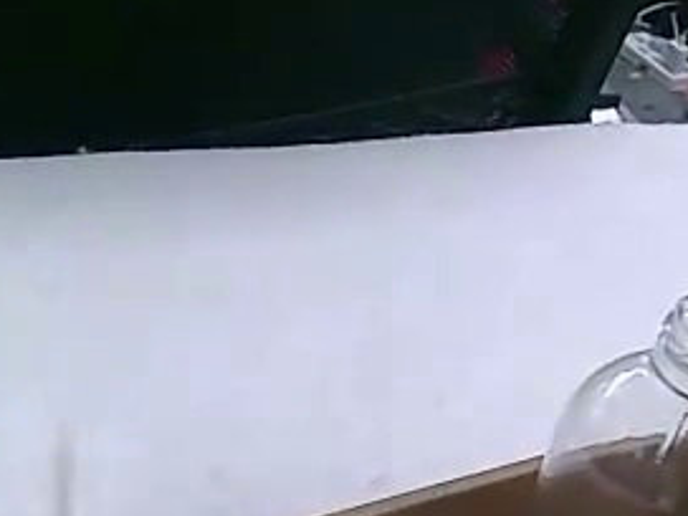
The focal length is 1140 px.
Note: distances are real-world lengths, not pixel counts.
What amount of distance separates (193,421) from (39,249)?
0.297 ft

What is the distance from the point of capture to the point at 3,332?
330mm

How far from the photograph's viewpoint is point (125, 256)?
0.363 metres

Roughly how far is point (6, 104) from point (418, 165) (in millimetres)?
264

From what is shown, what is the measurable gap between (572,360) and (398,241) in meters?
0.071

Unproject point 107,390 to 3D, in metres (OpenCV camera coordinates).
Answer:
(-0.067, 0.037, 0.316)

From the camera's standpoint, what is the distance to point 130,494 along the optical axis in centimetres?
28.8

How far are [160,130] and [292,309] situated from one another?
0.925ft

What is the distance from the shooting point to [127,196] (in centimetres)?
38.8

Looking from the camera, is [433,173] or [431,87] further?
[431,87]

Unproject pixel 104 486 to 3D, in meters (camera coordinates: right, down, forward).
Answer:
(-0.062, 0.059, 0.289)

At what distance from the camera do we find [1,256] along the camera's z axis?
35.6 cm

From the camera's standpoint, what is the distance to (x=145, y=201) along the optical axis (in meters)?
0.387

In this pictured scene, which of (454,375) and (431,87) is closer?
(454,375)

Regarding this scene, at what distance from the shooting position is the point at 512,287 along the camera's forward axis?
1.209 ft

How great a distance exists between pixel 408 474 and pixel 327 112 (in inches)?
13.41

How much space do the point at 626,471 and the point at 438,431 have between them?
102mm

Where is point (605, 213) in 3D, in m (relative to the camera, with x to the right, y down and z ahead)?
(0.087, -0.014, 0.402)

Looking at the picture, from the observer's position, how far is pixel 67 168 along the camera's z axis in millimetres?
397

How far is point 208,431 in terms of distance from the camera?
1.012 feet

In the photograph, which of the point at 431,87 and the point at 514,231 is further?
the point at 431,87
